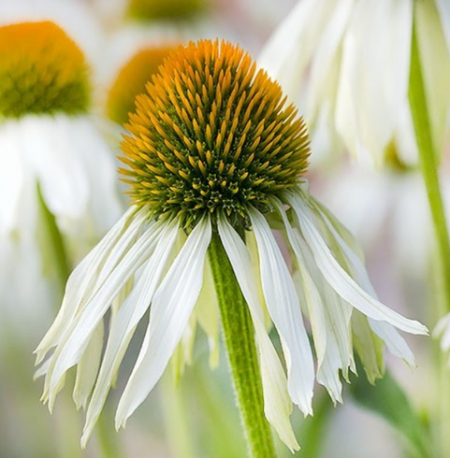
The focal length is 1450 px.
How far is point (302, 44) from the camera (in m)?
0.34
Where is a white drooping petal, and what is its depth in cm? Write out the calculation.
Location: (263, 340)
Edges: (224, 219), (293, 450)
Size in pixels = √((293 - 224)² + (450 - 219)²) = 241 px
Actual size ≈ 4.2 cm
Distance from the camera = focal length · actual size / size in pixels = 1450 · 4.2 / 241 = 25.3 cm
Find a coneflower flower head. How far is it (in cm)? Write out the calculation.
Location: (230, 198)
Edges: (208, 41), (292, 448)
Size in pixels = √((292 - 208)² + (448 - 41)²) = 416 px
Actual size ≈ 7.8 cm
Distance from the camera = focal length · actual size / size in pixels = 1450 · 7.8 / 416 = 27.2 cm
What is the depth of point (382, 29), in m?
0.32
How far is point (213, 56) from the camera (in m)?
0.29
